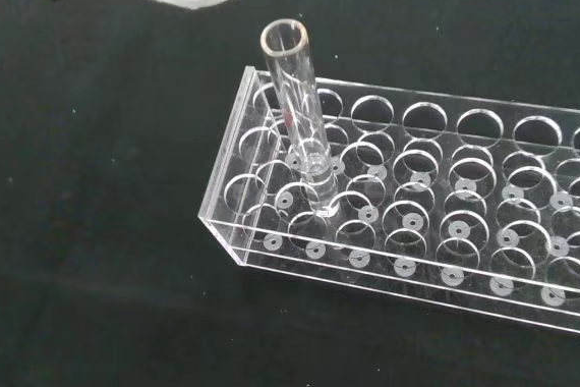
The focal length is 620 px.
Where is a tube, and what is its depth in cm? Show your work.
Pixel: (300, 113)
Endpoints: (284, 122), (321, 114)
Size in pixels = sqrt((321 - 284)**2 + (122 - 114)**2) = 38 px
Real size ~ 1.6 cm
Distance from the camera = focal length * real size / size in pixels = 620 * 1.6 / 38 = 26.1 cm
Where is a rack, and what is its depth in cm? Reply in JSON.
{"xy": [430, 235], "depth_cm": 32.8}
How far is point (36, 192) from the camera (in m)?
0.38
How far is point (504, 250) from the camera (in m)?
0.32
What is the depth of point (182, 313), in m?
0.33
